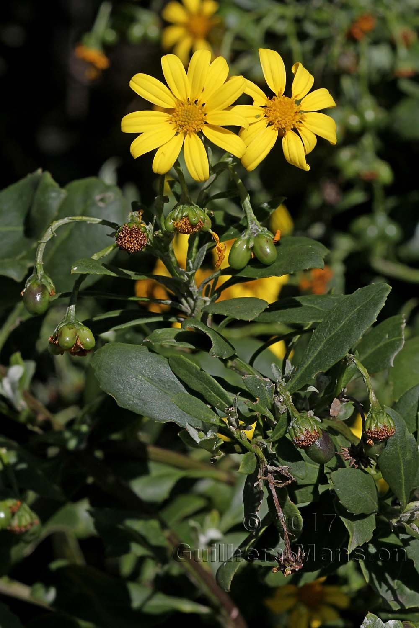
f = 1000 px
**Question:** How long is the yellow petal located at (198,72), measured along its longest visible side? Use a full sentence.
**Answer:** The true length of the yellow petal located at (198,72), not its pixel size, is 1.5 centimetres.

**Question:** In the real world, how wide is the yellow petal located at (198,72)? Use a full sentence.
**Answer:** From the image, the width of the yellow petal located at (198,72) is estimated at 0.6 centimetres.

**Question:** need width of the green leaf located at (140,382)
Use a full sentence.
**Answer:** For the green leaf located at (140,382), the width is 1.7 centimetres.

